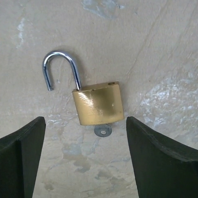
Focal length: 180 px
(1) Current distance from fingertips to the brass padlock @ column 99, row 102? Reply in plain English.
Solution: 3.6 cm in a straight line.
